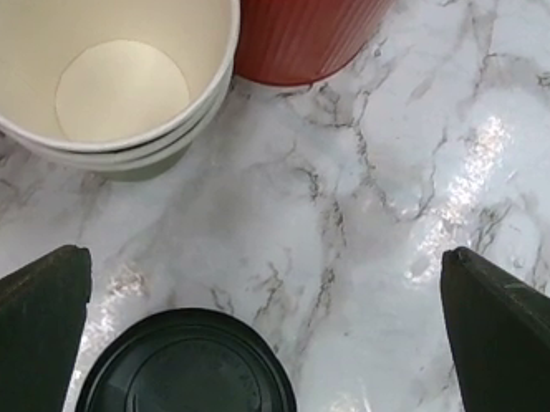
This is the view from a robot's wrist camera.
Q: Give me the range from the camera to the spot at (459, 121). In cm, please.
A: 35.7cm
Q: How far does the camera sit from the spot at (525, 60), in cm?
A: 36.7cm
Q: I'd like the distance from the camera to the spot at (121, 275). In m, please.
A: 0.323m
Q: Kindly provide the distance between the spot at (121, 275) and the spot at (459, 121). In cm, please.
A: 19.9cm
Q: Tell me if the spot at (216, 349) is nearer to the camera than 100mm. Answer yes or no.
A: no
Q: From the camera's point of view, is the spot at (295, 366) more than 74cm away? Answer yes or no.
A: no
